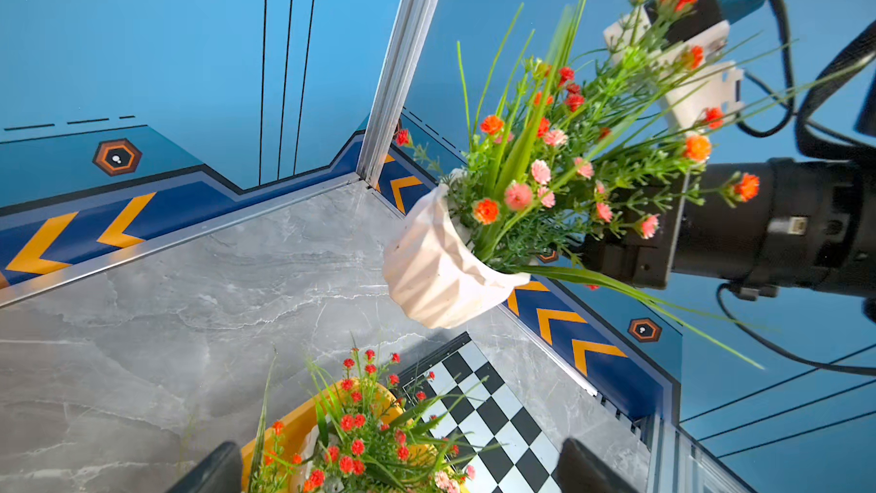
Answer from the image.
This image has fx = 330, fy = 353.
Relative to the jaws, the side-to-side position of the potted gypsophila at pixel <565, 174> is 3.0 inches to the right.
Relative to the jaws, the side-to-side position of the white faceted pot at pixel <442, 285> is 1.0 inches to the right.
